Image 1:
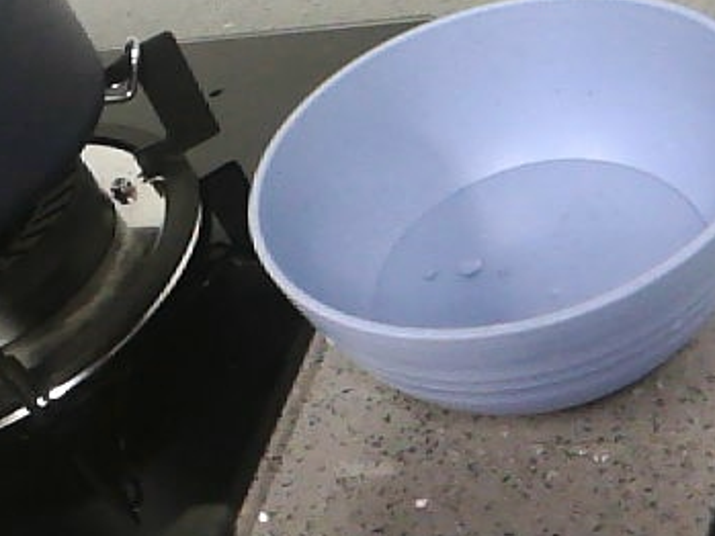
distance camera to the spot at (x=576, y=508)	0.273 meters
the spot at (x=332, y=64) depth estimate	0.479 meters
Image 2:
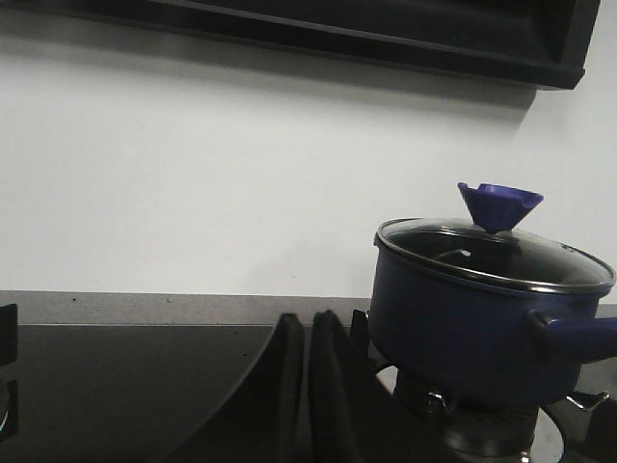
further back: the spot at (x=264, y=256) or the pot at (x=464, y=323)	the spot at (x=264, y=256)
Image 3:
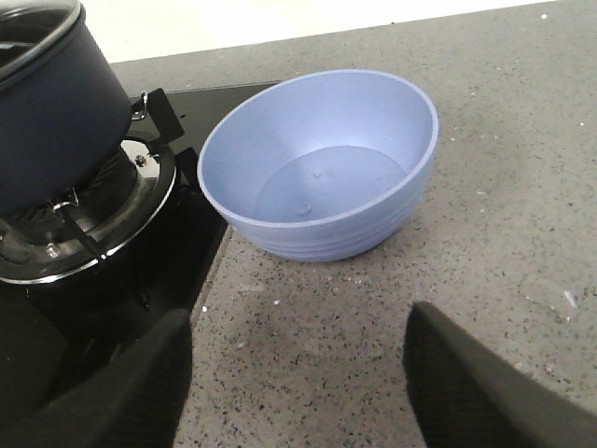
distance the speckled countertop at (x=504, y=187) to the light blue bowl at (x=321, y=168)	0.130 meters
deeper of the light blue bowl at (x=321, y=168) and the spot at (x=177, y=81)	the spot at (x=177, y=81)
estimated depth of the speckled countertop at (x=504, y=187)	0.313 meters
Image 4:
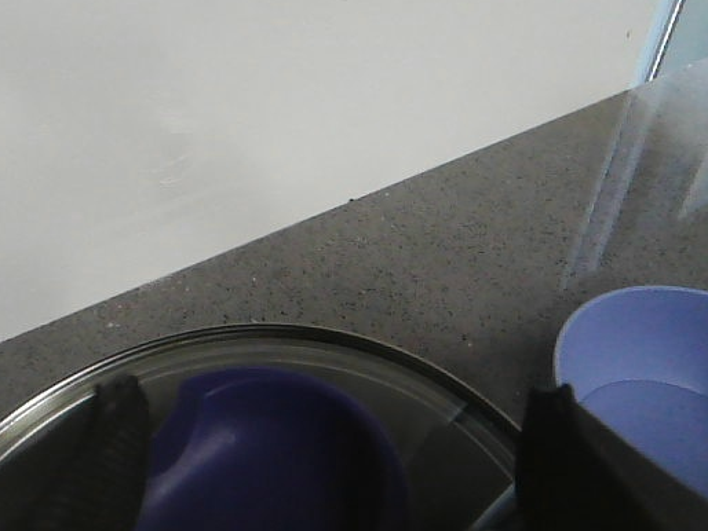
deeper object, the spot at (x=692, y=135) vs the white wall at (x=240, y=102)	the spot at (x=692, y=135)
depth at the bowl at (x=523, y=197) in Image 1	0.350 meters
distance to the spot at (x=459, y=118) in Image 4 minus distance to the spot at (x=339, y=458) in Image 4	0.372 meters
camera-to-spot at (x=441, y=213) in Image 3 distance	0.311 meters
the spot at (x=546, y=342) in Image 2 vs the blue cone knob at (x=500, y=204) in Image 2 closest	the spot at (x=546, y=342) in Image 2
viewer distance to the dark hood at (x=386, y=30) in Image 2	0.517 meters
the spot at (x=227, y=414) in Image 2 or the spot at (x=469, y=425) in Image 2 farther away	the spot at (x=469, y=425) in Image 2
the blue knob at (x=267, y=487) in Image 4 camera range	0.165 meters
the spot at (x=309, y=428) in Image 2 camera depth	0.105 meters
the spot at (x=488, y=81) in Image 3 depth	0.399 meters
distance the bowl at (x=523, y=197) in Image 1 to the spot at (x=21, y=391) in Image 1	0.182 meters
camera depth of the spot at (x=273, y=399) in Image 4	0.174 meters
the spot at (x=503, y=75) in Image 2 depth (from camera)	0.550 meters
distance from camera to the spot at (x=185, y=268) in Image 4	0.442 meters
